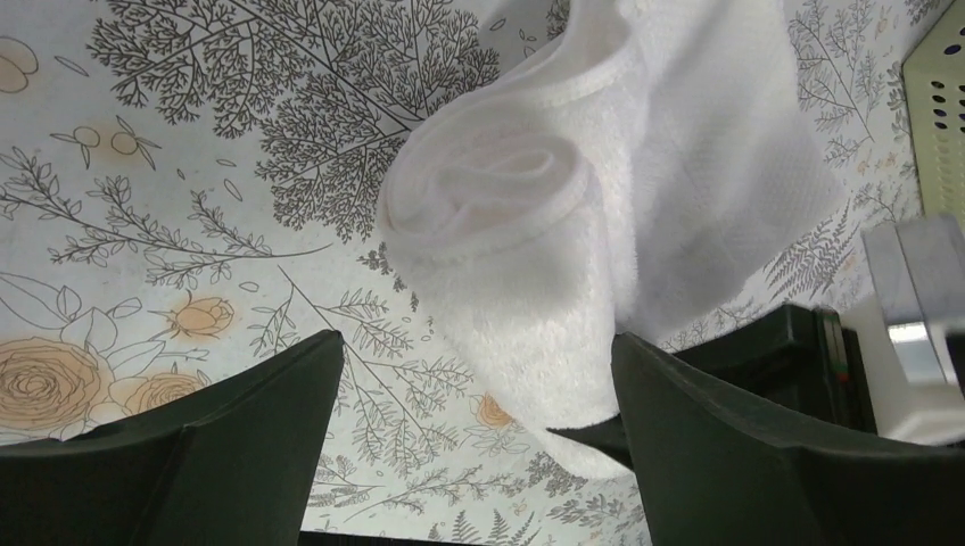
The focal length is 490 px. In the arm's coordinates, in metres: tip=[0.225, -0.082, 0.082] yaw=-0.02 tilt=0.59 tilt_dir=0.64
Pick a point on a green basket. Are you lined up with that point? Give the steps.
Green basket: at (933, 71)
Where the gripper would land: (451, 312)
Offset right in the image ≈ 0.371 m
Offset up in the image ≈ 0.051 m
Image right, in the arm's axes = (cos(yaw), sin(yaw)) = (cos(-0.02), sin(-0.02)) = (1.000, -0.020)
Image up, in the arm's axes = (-sin(yaw), cos(yaw)) = (0.020, 1.000)
Move = offset right * image right + offset up * image up = 0.371 * (1.000, -0.020) + 0.051 * (0.020, 1.000) = (0.372, 0.044) m
Goal = tip + move = (0.225, -0.082) + (0.372, 0.044) = (0.597, -0.038) m
Distance to move = sqrt(0.372^2 + 0.044^2) = 0.375 m
Lined up (within 0.02 m)? 0.375 >= 0.02, so no
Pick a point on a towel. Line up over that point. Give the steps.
Towel: at (601, 188)
Where the gripper would land: (451, 312)
Offset right in the image ≈ 0.055 m
Offset up in the image ≈ 0.035 m
Image right, in the arm's axes = (cos(yaw), sin(yaw)) = (cos(-0.02), sin(-0.02)) = (1.000, -0.020)
Image up, in the arm's axes = (-sin(yaw), cos(yaw)) = (0.020, 1.000)
Move = offset right * image right + offset up * image up = 0.055 * (1.000, -0.020) + 0.035 * (0.020, 1.000) = (0.056, 0.034) m
Goal = tip + move = (0.225, -0.082) + (0.056, 0.034) = (0.281, -0.048) m
Distance to move = sqrt(0.056^2 + 0.034^2) = 0.066 m
Lined up to begin with (within 0.02 m)? 0.066 >= 0.02, so no
